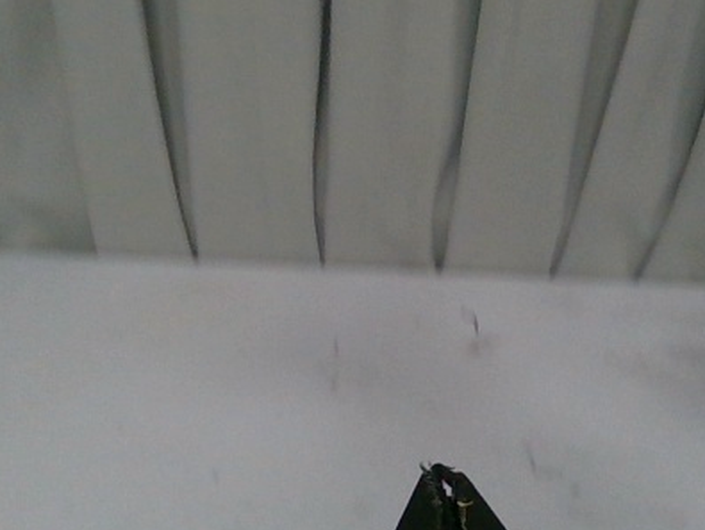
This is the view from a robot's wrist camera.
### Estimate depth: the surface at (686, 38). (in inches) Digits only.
22.5

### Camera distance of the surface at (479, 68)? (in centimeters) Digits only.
58.1

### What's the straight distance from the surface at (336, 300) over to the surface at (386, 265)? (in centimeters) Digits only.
7.5

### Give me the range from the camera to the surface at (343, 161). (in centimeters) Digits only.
63.7

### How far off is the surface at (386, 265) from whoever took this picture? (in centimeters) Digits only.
70.2

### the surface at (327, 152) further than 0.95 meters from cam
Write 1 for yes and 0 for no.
0

